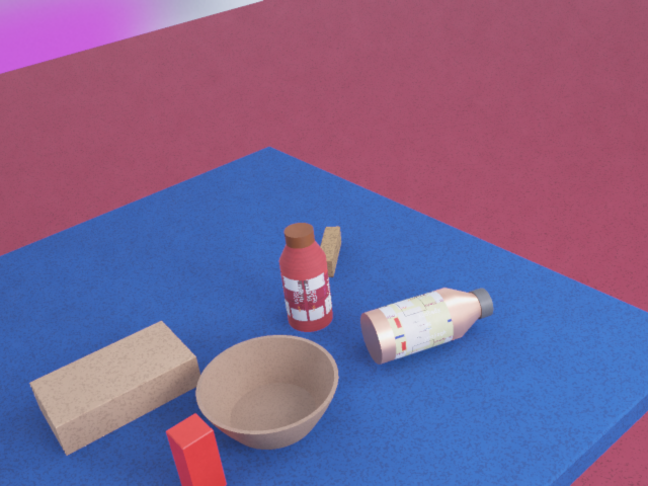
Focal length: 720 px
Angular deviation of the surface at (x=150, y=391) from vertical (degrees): 0
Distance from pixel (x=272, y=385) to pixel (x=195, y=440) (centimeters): 14.6
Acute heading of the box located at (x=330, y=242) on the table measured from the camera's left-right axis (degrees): 82
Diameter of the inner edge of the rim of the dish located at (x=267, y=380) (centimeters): 12.1
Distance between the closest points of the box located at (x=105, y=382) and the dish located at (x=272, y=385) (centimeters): 2.6
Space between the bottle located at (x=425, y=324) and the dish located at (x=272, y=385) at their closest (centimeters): 5.0
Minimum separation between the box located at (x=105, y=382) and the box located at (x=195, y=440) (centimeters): 9.9
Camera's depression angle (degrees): 31
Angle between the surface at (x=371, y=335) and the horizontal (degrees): 90
